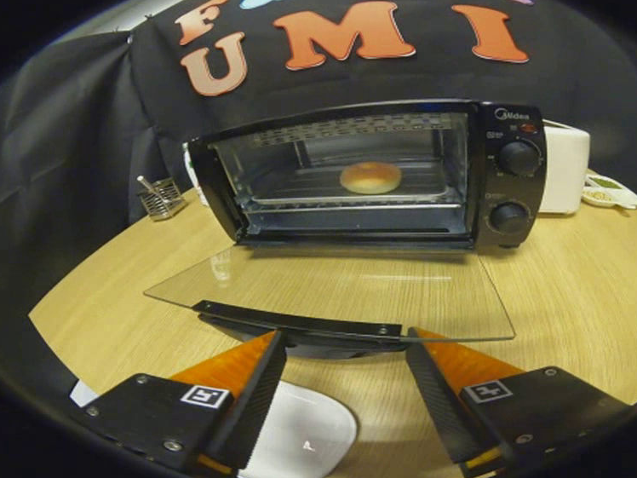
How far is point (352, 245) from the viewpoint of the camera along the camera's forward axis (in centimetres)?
33.8

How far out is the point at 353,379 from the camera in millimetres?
199

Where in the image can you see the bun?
[370,177]

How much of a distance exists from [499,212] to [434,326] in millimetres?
153

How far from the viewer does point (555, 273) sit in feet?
0.754

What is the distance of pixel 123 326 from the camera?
1.071ft

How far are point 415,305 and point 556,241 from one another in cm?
23.4

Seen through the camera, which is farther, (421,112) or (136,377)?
(421,112)

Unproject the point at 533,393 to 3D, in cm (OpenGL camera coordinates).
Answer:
(6.9, -5.9, -5.7)

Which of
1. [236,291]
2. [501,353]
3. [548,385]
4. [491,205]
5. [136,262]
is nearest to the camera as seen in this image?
[548,385]

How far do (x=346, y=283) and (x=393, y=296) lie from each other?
6.1cm

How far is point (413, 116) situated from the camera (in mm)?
234

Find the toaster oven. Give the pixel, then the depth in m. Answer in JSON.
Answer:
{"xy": [510, 178], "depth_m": 0.223}

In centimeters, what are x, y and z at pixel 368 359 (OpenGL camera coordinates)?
(4.0, -11.7, -21.3)

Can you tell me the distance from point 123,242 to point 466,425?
88.5 cm

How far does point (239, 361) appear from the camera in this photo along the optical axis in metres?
0.115

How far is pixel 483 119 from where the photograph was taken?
0.200 meters

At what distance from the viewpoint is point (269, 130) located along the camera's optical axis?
285mm

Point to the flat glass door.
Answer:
(335,289)

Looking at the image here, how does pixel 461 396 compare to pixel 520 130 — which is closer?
pixel 461 396
